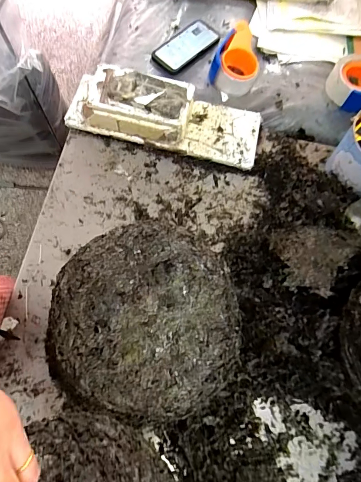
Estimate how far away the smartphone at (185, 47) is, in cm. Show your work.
Opposite edges: (160, 66), (211, 27)
Actual size across the view ≈ 15.2 cm
Size in the image = √((211 − 160)² + (66 − 27)²) = 64 px
Focal length ≈ 340 px
Distance = focal length × actual size ÷ size in the image = 340 × 15.2 ÷ 64 = 80.8 cm
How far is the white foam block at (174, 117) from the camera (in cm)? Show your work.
Opposite edges: (75, 94), (258, 138)
Actual size across the view ≈ 38.2 cm
Size in the image = √((258 − 75)² + (138 − 94)²) = 188 px
Distance = focal length × actual size ÷ size in the image = 340 × 38.2 ÷ 188 = 69.1 cm
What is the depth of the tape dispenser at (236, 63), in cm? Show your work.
Opposite edges: (248, 23), (216, 88)
Actual size across the view ≈ 16.2 cm
Size in the image = √((248 − 216)² + (88 − 23)²) = 72 px
Distance = focal length × actual size ÷ size in the image = 340 × 16.2 ÷ 72 = 76.5 cm
